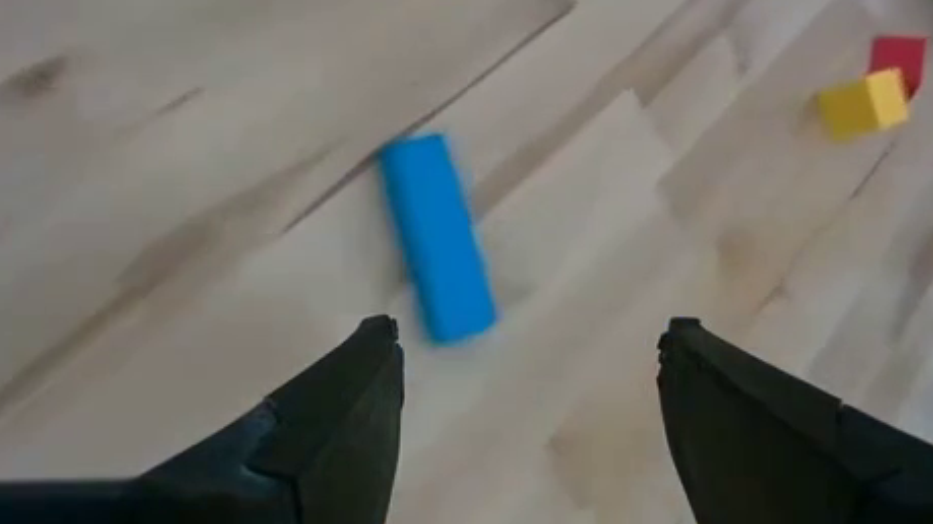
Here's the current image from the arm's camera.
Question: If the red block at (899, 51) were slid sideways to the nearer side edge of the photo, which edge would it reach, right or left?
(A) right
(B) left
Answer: (A)

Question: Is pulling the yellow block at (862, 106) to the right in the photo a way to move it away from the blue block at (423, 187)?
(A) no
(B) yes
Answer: (B)

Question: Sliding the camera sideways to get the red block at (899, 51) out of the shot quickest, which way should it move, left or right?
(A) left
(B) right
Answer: (A)

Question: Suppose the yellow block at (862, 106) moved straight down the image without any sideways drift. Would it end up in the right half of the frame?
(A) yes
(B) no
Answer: (A)

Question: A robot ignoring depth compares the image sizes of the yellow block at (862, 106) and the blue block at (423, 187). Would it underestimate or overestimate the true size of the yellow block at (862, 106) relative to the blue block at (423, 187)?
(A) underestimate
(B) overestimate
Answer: (A)

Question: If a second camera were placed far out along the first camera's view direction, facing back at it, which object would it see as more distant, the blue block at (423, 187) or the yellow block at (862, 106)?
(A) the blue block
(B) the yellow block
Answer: (A)

